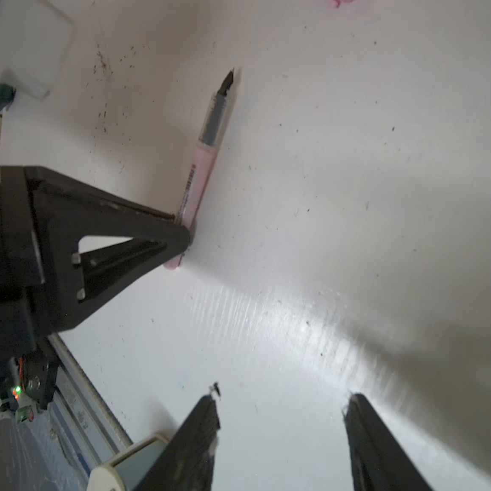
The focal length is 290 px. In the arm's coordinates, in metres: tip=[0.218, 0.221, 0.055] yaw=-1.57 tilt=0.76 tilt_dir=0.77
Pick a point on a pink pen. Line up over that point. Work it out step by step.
Pink pen: at (205, 153)
Going straight down, the gripper lands at: (333, 368)
Error right in the picture ≈ -0.082 m
Error up in the picture ≈ 0.110 m
Picture right, in the arm's axes = (cos(yaw), sin(yaw)) = (cos(-1.57), sin(-1.57)) = (0.001, -1.000)
Picture up, in the arm's axes = (-sin(yaw), cos(yaw)) = (1.000, 0.001)
Move = error right · picture right + error up · picture up = -0.082 · (0.001, -1.000) + 0.110 · (1.000, 0.001) = (0.110, 0.082) m
New position = tip + move = (0.218, 0.221) + (0.110, 0.082) = (0.328, 0.303) m
Length of the move = √(0.110² + 0.082²) = 0.137 m
Already lined up (within 0.02 m)? 0.137 ≥ 0.02, so no
